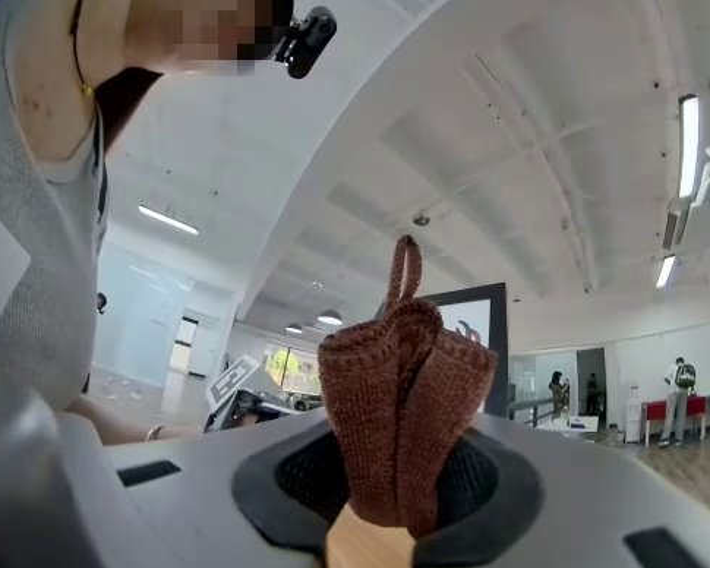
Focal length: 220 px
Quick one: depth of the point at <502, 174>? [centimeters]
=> 222.8 cm, roughly.
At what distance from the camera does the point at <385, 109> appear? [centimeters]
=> The camera is 86.6 cm from the point at <385, 109>.
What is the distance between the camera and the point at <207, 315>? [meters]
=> Roughly 7.304 m.
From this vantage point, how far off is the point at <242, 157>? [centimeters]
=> That's 311.5 cm.
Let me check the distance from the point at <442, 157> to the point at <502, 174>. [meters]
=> Looks like 0.788 m.
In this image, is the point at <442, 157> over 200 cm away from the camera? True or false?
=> true
